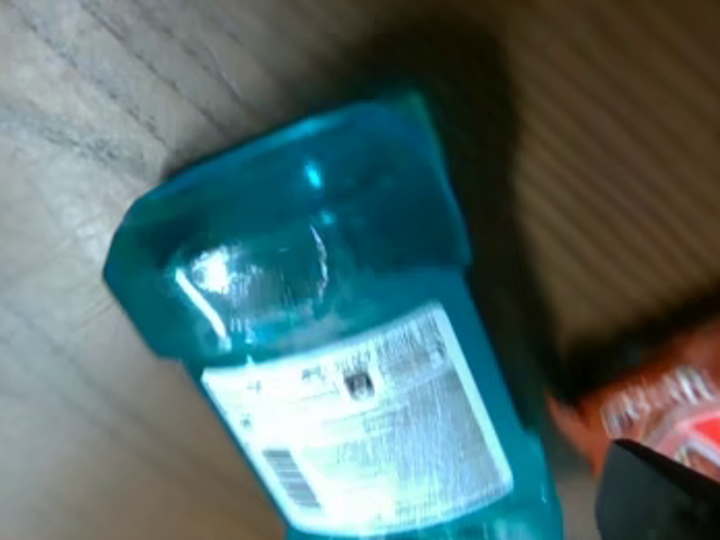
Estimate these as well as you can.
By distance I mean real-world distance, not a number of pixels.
A straight line from the spot at pixel (402, 174) to the spot at pixel (50, 447) would be 6.2 inches long.
The distance separating the spot at pixel (50, 408) and the spot at pixel (516, 373) is roughly 5.5 inches.
Measured from the camera, the spot at pixel (590, 373) is 7.4 inches away.
Of the spot at pixel (402, 174) and the spot at pixel (516, 373), the one nearer the lens is the spot at pixel (402, 174).
The spot at pixel (559, 348) lies at roughly 7.2 inches from the camera.
Depth-wise, of the spot at pixel (50, 447) and the spot at pixel (309, 483), the nearer is the spot at pixel (309, 483).
Along the camera's viewing axis, the spot at pixel (50, 408) is 7.8 inches out.
A string stretched from the spot at pixel (559, 348) to the spot at pixel (309, 483) would measure 2.9 inches.
